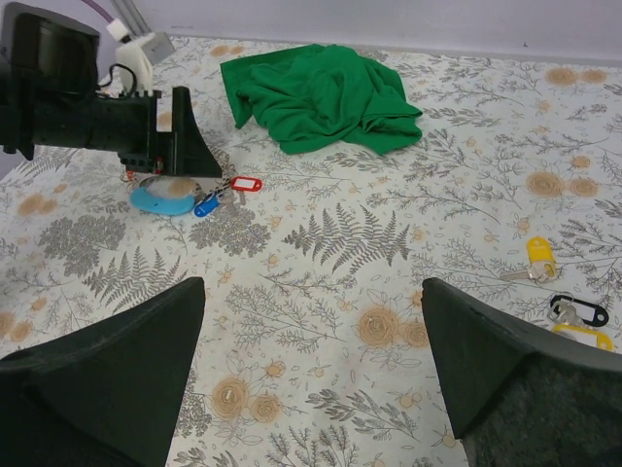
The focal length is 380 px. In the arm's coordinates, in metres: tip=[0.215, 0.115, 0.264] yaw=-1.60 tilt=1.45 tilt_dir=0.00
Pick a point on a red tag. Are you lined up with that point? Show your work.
Red tag: pixel (243, 184)
Where the gripper would land if lowered vertically: (375, 400)
Gap right in the picture ≈ -0.164 m
Gap up in the picture ≈ 0.294 m
Picture right, in the arm's axes = (cos(yaw), sin(yaw)) = (cos(-1.60), sin(-1.60)) = (-0.029, -1.000)
Picture up, in the arm's axes = (-sin(yaw), cos(yaw)) = (1.000, -0.029)
Move = gap right × picture right + gap up × picture up = -0.164 × (-0.029, -1.000) + 0.294 × (1.000, -0.029) = (0.299, 0.155) m
Goal = tip + move = (0.215, 0.115) + (0.299, 0.155) = (0.514, 0.270) m
Distance to move = √(0.299² + 0.155²) = 0.337 m
Lined up (within 0.02 m)? 0.337 ≥ 0.02, so no
